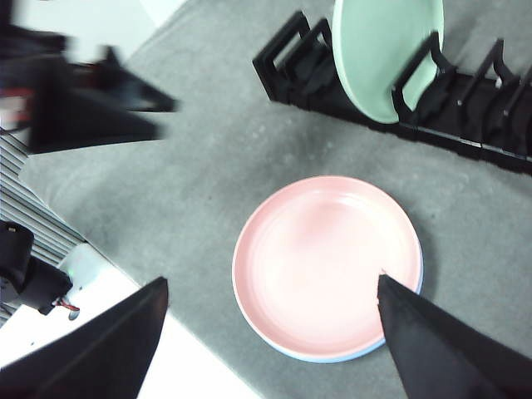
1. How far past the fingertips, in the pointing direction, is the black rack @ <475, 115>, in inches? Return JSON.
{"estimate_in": 12.9}
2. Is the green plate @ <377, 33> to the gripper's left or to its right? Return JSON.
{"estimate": "right"}
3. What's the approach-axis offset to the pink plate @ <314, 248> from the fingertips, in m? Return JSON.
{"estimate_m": 0.282}
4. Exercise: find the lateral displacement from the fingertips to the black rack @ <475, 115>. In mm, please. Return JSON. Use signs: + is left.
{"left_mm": -230}
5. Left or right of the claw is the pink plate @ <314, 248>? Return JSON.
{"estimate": "right"}
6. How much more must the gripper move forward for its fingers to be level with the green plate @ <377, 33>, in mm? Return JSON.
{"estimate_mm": 370}
